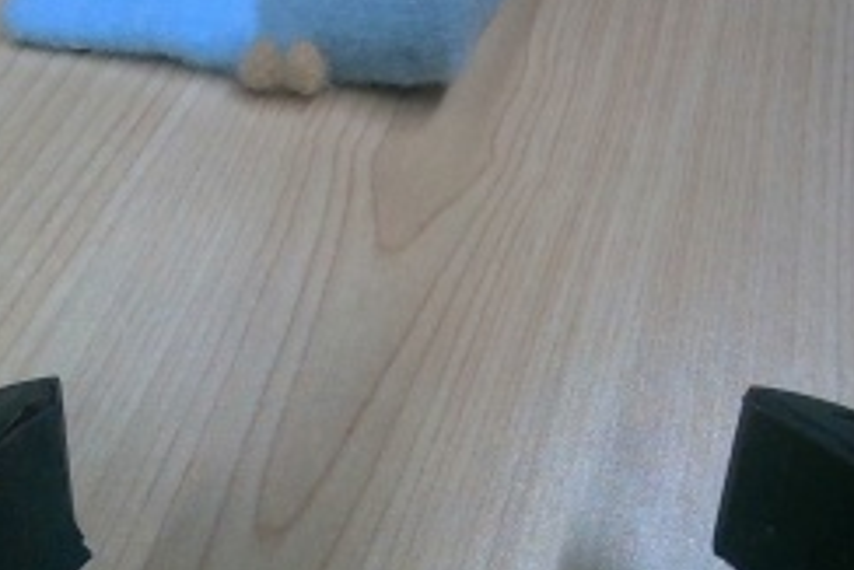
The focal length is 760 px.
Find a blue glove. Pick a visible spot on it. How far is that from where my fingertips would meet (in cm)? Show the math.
Where the fingertips would meet: pixel (390, 446), depth ~ 11.4 cm
Blue glove: pixel (295, 33), depth ~ 15.7 cm
Ahead = object depth - fingertip depth = 15.7 - 11.4 = 4.3 cm
Right of the fingertips ~ -1.6 cm
Down from the fingertips ~ -8.3 cm
Total distance = sqrt(ahead**2 + right**2 + down**2) = sqrt(4.3**2 + (-1.6)**2 + (-8.3)**2) = 9.5 cm
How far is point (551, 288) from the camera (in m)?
0.138
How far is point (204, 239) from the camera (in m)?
0.143
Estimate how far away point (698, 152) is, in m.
0.156
